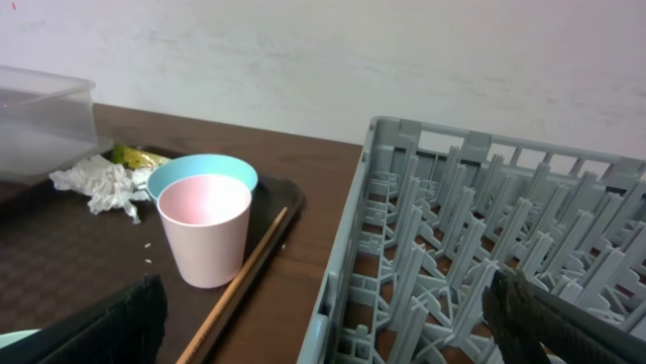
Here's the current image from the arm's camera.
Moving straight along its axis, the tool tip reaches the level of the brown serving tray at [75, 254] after 182mm.
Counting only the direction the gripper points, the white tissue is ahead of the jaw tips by 267mm.
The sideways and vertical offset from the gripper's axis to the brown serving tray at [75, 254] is 238mm to the left and 124mm down.
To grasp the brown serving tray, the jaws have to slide left.
